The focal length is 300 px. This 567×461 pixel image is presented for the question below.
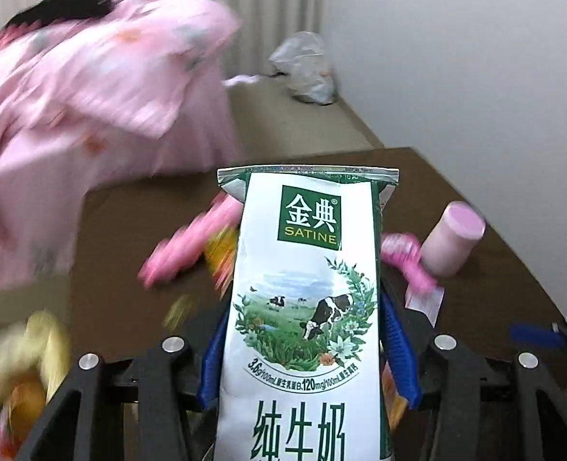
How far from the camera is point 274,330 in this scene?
9.0cm

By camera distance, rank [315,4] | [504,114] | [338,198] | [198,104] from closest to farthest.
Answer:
[338,198] < [198,104] < [504,114] < [315,4]

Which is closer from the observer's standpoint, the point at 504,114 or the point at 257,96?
the point at 504,114

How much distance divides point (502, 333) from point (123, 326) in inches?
14.37

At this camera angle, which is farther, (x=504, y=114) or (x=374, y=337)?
(x=504, y=114)

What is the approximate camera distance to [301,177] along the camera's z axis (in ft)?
0.401

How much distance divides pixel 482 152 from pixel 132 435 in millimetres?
963

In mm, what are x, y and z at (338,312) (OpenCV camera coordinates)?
(18, 27, 94)

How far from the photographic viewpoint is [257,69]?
6.300ft

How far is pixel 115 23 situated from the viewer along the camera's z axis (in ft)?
0.938

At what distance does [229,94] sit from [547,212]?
71.40 inches

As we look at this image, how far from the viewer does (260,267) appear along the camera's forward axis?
0.102 m

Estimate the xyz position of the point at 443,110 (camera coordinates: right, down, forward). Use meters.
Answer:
(0.535, -0.400, 0.835)

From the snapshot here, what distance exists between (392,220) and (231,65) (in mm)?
1966

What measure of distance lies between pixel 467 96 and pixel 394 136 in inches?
18.77

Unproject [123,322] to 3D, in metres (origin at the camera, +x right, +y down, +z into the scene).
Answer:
(-0.139, 0.080, 0.222)

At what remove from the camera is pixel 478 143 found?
2.351 feet

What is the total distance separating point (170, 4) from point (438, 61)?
34.21 inches

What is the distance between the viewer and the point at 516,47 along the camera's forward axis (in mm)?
460

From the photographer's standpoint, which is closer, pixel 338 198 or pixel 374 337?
pixel 374 337

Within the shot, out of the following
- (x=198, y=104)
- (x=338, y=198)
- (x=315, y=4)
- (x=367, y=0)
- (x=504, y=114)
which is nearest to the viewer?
(x=338, y=198)

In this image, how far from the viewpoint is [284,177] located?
12.2 cm

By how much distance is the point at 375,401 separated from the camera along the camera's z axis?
7.8cm
